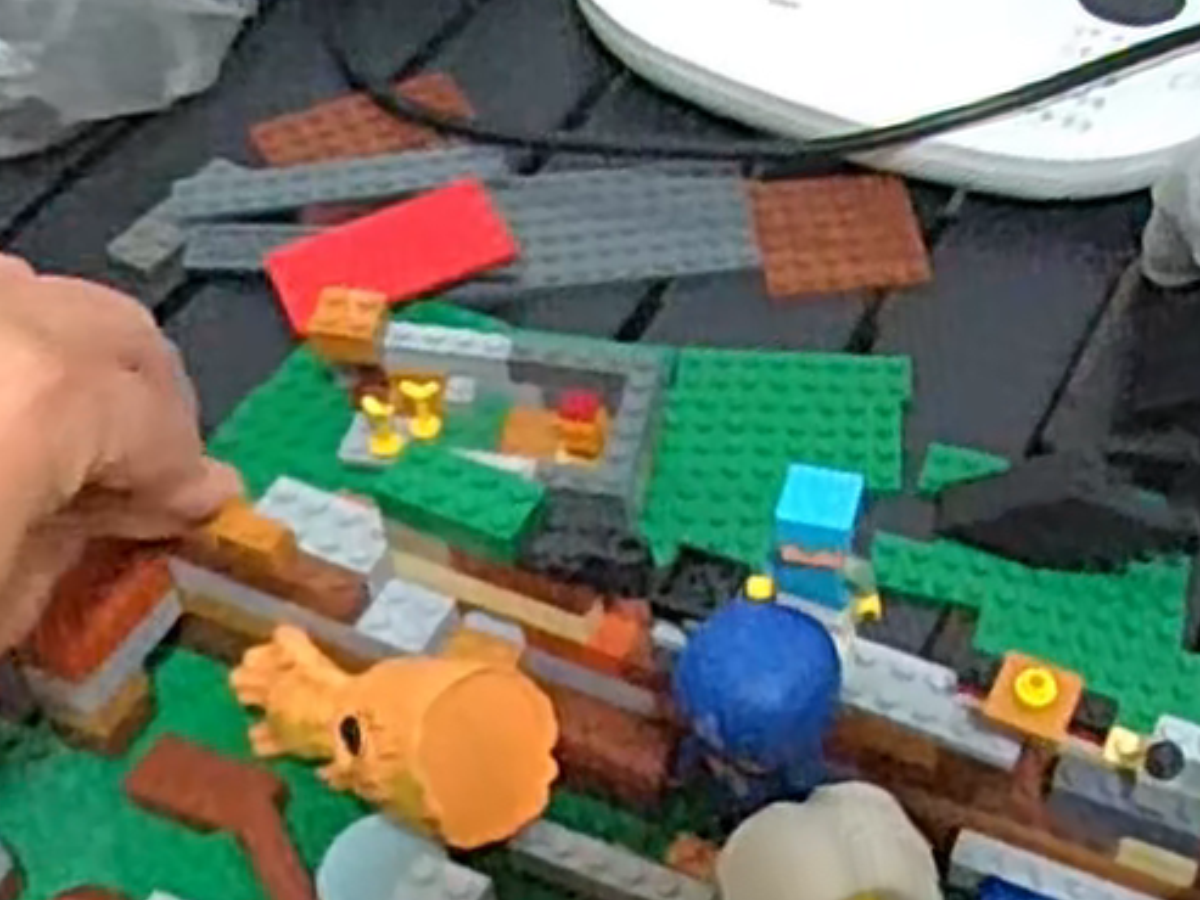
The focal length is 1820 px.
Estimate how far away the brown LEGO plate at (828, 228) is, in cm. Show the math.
Edge pixels: (753, 236), (924, 236)
True size: about 5.1 cm
Apparent size = 924 - 753 = 171 px
Distance from the camera = focal length * true size / apparent size = 1820 * 5.1 / 171 = 54.3 cm
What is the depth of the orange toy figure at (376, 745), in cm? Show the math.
Edge pixels: (247, 649), (550, 800)
True size: about 7.1 cm
Apparent size = sqrt((550 - 247)^2 + (800 - 649)^2) = 339 px
Distance from the camera = focal length * true size / apparent size = 1820 * 7.1 / 339 = 38.1 cm
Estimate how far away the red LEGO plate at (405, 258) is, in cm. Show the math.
Edge pixels: (274, 295), (504, 216)
True size: about 6.8 cm
Apparent size = sqrt((504 - 274)^2 + (295 - 216)^2) = 243 px
Distance from the camera = focal length * true size / apparent size = 1820 * 6.8 / 243 = 50.9 cm
